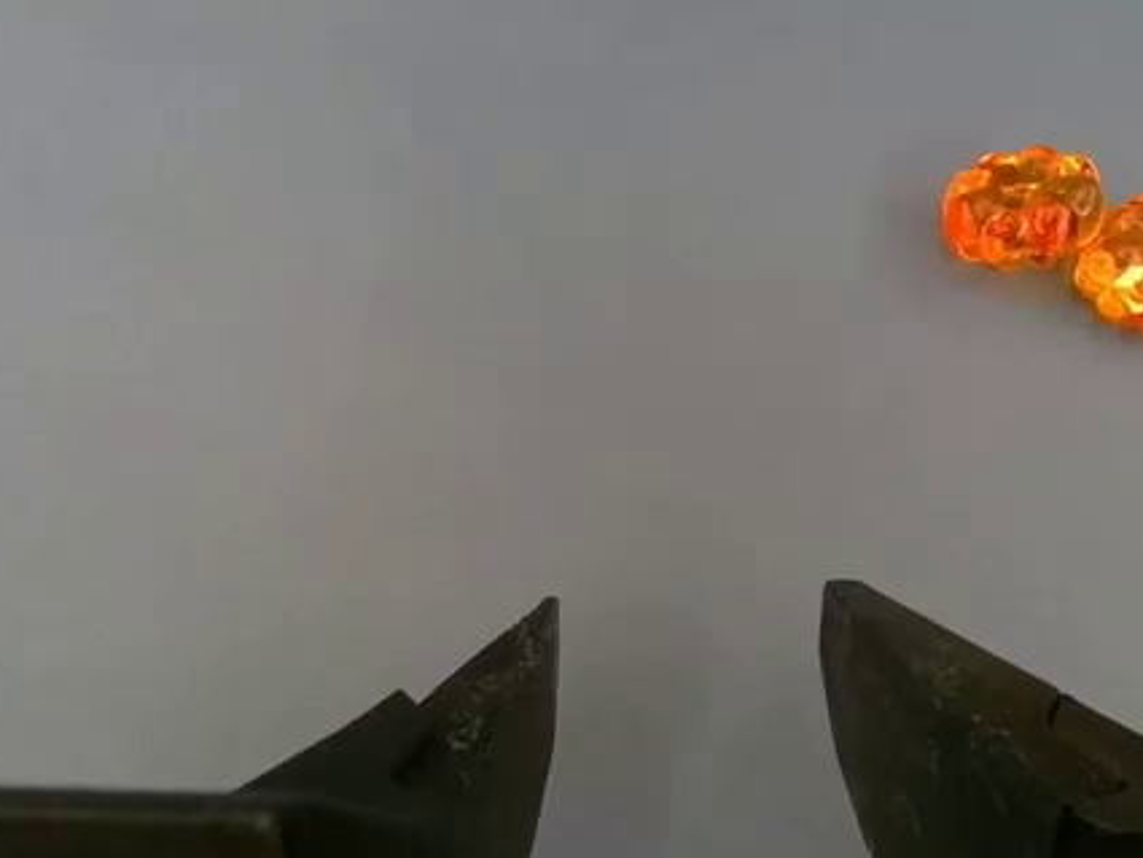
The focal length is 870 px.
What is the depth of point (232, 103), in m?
0.16
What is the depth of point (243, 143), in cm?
16.2
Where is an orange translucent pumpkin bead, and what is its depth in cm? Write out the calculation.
Pixel: (1023, 205)
Edge pixels: (942, 207), (1101, 207)
Size in pixels = 1101 - 942 = 159 px
Actual size ≈ 2.6 cm
Distance = focal length × actual size / size in pixels = 870 × 2.6 / 159 = 14.2 cm
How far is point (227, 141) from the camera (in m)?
0.16
